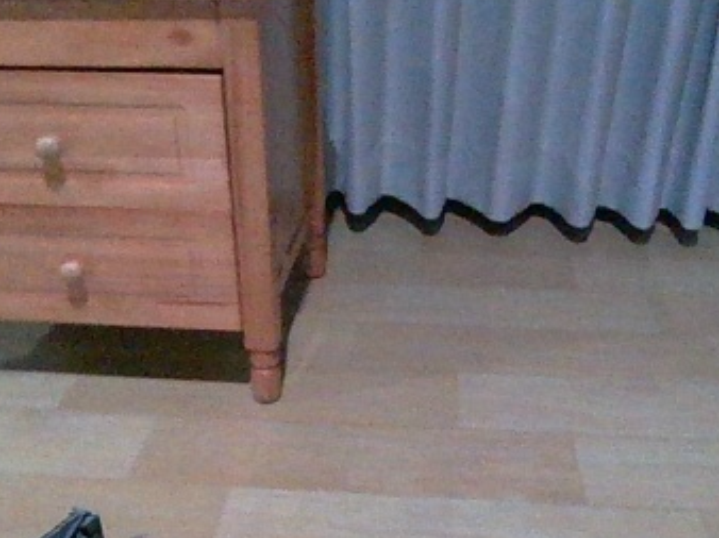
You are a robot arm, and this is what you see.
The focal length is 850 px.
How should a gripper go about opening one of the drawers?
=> Grasp its round knob and pull straight out.
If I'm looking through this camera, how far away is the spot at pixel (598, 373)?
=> 1111 millimetres
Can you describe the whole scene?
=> A wooden piece of furniture with two visible drawers and turned legs stands on a pale wood-look floor. To its right, a pleated blue-grey curtain hangs almost to the floor. A small part of something dark pokes in at the bottom left edge.
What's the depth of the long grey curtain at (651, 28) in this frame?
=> 1331 millimetres
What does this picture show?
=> It shows the corner of a room with a wooden drawer unit beside a hanging curtain on a light plank-patterned floor.
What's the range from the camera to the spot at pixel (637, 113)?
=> 1396 millimetres
